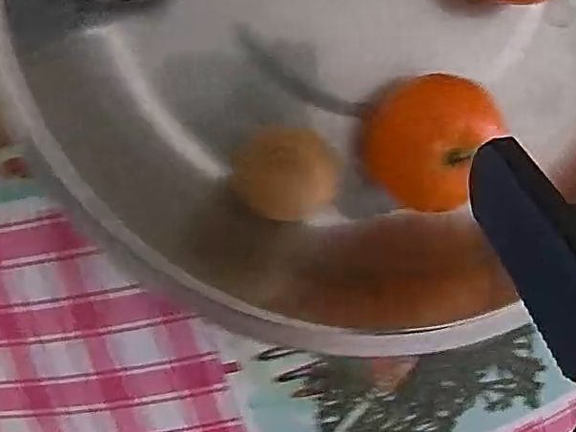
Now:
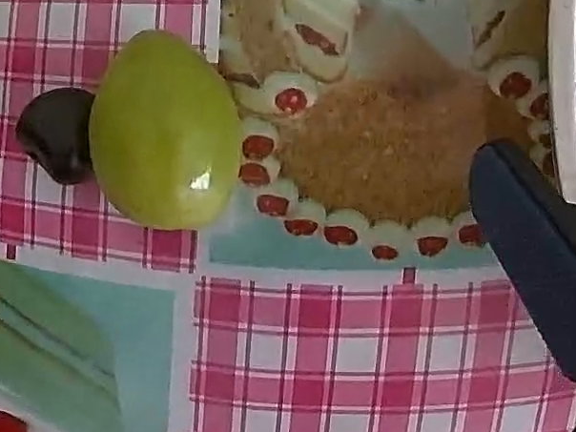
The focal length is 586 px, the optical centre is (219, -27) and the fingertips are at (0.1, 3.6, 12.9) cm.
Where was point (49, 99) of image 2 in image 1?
out of view
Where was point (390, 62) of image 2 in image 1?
out of view
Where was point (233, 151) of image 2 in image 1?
out of view
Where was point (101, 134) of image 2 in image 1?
out of view
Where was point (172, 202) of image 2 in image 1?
out of view
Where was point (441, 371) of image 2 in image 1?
[37, 300]
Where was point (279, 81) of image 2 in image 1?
out of view
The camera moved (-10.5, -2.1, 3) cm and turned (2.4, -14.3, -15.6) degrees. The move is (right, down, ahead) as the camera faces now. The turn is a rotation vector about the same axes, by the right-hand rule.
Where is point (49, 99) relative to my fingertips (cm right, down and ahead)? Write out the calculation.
Same point in image 1: out of view, so can't triangulate
Estimated depth ~ 15.8 cm
Right of the camera ~ -4.8 cm
Down from the camera ~ 3.6 cm
From the fingertips = (right, down, depth) - fingertips = (-4.8, 3.6, 15.8) - (0.1, 3.6, 12.9) = (-4.9, 0.0, 2.9) cm
Between the fingers? no
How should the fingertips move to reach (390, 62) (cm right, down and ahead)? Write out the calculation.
Same point in image 1: out of view, so can't triangulate
Estimated depth ~ 16.0 cm
Right of the camera ~ 4.9 cm
Down from the camera ~ 2.5 cm
From the fingertips = (right, down, depth) - fingertips = (4.9, 2.5, 16.0) - (0.1, 3.6, 12.9) = (4.8, -1.1, 3.1) cm
Between the fingers? no
